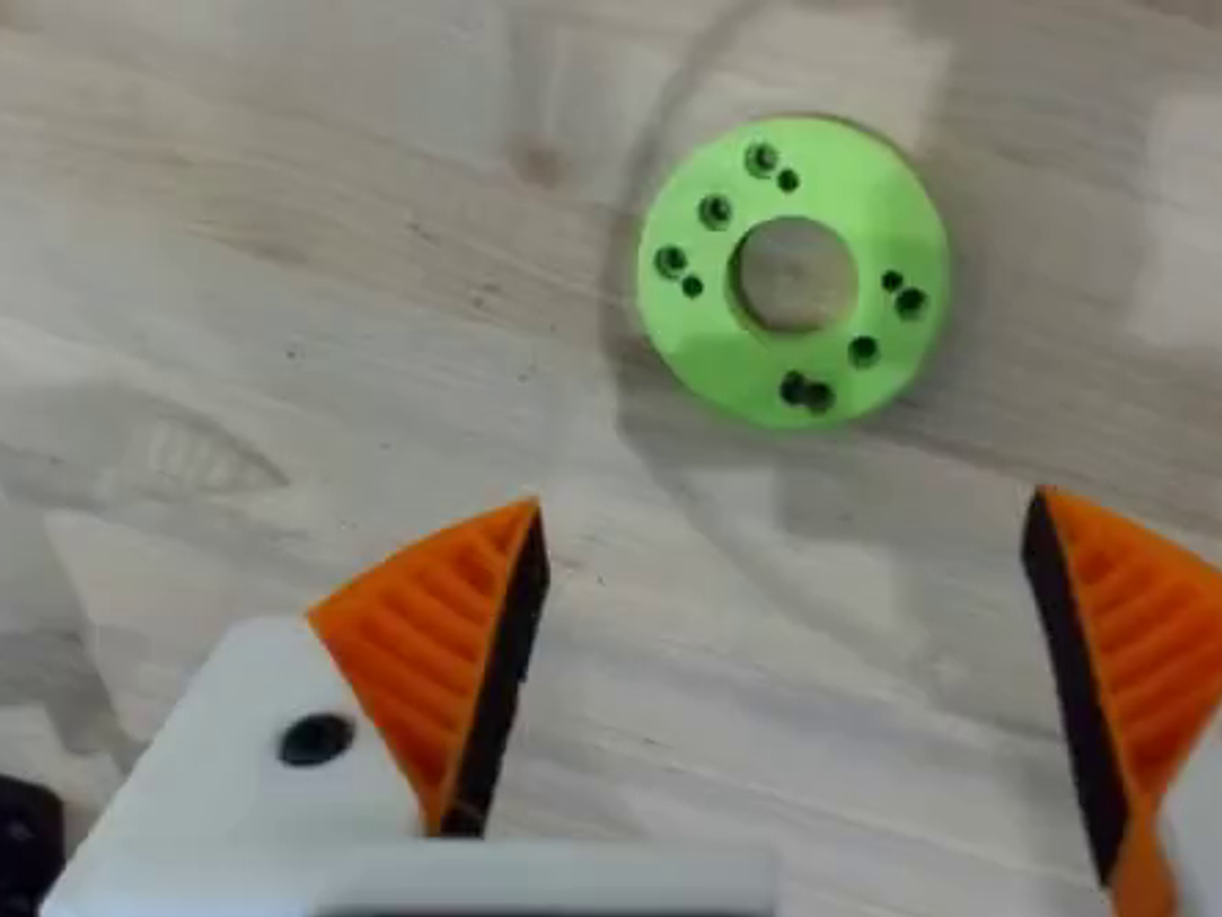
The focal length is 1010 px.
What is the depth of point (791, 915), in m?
0.40
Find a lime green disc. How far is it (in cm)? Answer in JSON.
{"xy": [794, 166], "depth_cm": 27.3}
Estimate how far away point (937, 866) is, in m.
0.38
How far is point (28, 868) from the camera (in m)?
0.41
